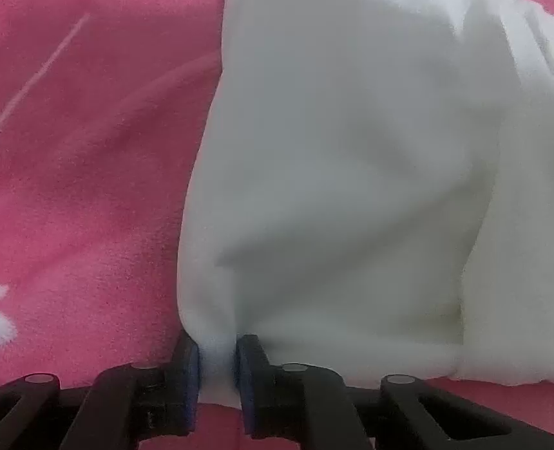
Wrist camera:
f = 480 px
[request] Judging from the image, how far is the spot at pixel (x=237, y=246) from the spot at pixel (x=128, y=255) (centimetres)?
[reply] About 4 centimetres, straight-line.
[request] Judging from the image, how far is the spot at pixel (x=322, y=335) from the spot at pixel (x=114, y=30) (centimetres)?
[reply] About 15 centimetres, straight-line.
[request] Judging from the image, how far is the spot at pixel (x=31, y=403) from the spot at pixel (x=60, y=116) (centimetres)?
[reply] About 12 centimetres, straight-line.
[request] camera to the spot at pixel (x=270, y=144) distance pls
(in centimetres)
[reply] Somewhere near 16 centimetres.
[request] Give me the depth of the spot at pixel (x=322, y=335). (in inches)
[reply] I'd say 6 inches.
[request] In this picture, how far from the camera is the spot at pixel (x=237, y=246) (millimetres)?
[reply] 149 millimetres from the camera.
